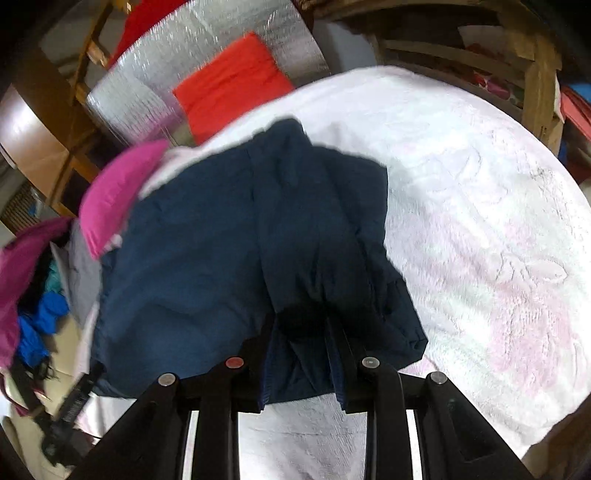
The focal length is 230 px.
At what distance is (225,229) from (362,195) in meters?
0.115

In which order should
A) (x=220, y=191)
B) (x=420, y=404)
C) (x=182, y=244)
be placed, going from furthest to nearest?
(x=220, y=191) > (x=182, y=244) > (x=420, y=404)

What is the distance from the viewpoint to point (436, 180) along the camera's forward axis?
0.607 ft

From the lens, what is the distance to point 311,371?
0.120 meters

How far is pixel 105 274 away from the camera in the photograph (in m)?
0.304

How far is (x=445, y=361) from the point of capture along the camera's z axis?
0.370 ft

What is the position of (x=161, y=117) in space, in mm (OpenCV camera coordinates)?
(-611, -632, 724)

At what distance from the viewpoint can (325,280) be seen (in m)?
0.126

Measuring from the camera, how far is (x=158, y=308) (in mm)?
168

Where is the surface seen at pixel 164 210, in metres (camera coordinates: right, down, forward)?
(-0.165, -0.061, 0.238)

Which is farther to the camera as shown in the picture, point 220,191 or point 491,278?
point 220,191

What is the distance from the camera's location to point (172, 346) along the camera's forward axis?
14.7 cm

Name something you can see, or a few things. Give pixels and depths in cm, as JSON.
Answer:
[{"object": "blanket", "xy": [480, 221], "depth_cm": 14.6}]

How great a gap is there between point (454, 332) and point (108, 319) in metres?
0.342

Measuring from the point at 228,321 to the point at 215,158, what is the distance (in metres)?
0.220

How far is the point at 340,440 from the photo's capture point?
111mm

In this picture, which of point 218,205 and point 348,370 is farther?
point 218,205

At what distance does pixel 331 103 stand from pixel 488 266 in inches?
15.66
